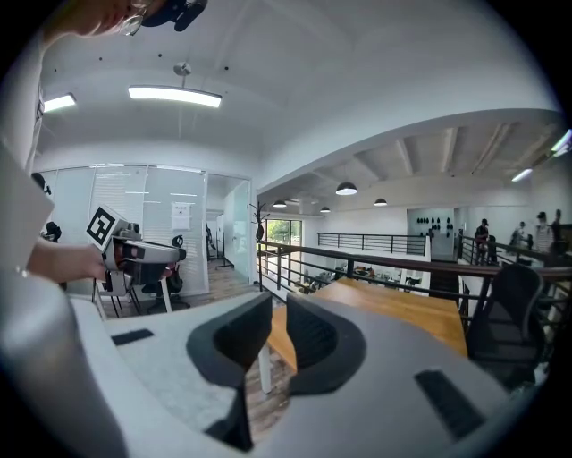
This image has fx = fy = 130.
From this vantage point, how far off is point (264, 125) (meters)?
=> Estimated at 2.475 m.
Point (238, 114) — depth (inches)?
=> Maybe 83.5 in.
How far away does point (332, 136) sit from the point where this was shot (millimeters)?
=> I'd say 1390 mm.
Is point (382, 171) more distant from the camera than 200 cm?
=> Yes.
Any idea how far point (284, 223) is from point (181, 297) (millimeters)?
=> Roughly 5819 mm.
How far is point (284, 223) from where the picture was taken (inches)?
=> Approximately 283.5 in.
